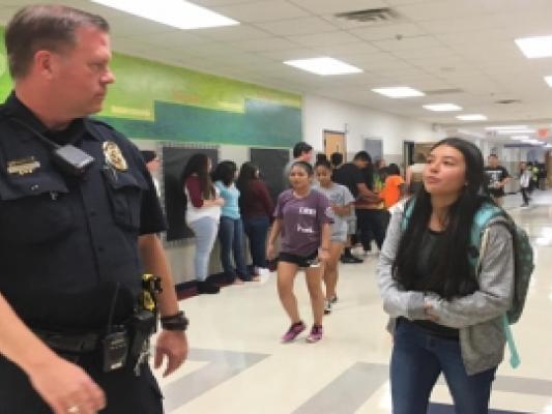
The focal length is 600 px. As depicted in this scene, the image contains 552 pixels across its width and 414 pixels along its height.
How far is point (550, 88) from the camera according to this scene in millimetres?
10892

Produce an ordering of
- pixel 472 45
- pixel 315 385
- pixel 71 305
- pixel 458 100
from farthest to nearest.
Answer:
1. pixel 458 100
2. pixel 472 45
3. pixel 315 385
4. pixel 71 305

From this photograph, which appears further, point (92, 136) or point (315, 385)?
point (315, 385)

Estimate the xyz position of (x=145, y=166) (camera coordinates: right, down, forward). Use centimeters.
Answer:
(-36, -11, 169)

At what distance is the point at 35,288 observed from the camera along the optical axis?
1353 mm

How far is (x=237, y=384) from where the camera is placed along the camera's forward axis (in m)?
3.87

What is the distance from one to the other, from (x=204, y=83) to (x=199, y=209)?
201cm

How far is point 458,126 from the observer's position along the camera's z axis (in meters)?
19.6

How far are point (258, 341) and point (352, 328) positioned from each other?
824mm

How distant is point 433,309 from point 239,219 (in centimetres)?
591

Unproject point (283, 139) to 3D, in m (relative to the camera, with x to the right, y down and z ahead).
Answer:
(0.12, -1.10, 9.80)

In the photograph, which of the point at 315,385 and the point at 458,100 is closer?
the point at 315,385

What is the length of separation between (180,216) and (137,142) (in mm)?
1029

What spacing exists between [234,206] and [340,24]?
2.74 metres

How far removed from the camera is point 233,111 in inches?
343

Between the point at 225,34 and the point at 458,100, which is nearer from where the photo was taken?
the point at 225,34

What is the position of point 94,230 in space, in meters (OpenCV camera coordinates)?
(-0.41, 0.05, 1.42)

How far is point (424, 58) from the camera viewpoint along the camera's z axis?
25.3ft

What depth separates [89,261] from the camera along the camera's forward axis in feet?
4.61

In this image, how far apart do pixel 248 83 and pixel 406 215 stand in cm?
724

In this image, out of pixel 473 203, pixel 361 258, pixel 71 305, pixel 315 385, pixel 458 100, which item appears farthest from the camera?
pixel 458 100

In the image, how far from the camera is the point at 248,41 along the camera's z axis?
661 centimetres

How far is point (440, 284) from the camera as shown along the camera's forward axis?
198 cm
